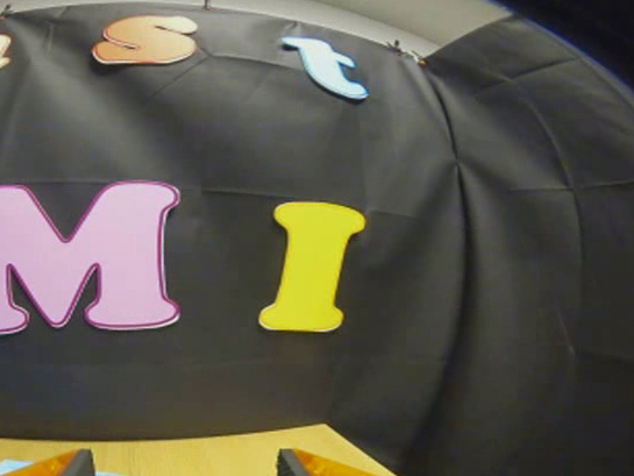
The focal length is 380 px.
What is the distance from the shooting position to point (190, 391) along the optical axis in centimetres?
68.5

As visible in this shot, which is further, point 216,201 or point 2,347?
point 216,201

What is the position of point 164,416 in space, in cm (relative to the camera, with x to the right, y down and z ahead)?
(-30.5, 42.8, 64.8)

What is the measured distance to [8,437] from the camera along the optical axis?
44.5 centimetres

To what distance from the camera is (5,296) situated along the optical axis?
1.589 feet

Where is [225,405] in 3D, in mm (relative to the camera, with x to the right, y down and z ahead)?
(-188, 422, 727)

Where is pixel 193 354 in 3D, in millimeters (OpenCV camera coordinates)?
(-249, 273, 698)

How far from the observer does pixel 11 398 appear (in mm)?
462

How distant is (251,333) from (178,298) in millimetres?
193

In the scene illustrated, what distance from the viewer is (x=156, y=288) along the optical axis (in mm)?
669

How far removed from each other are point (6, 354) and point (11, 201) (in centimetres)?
34.3

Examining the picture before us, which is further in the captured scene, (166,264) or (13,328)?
(166,264)

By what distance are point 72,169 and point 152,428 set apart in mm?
652

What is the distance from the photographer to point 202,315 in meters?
0.72

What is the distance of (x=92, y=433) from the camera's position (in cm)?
54.9

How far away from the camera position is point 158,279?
0.67 meters

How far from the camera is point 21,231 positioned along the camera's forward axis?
521mm

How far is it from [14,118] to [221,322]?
2.258ft

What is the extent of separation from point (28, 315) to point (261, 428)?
0.61 meters

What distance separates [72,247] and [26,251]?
0.303 feet
